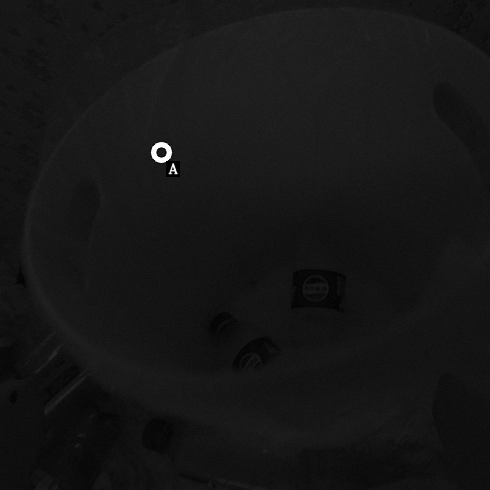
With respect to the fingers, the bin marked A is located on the left.
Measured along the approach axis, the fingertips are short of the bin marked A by 26 centimetres.
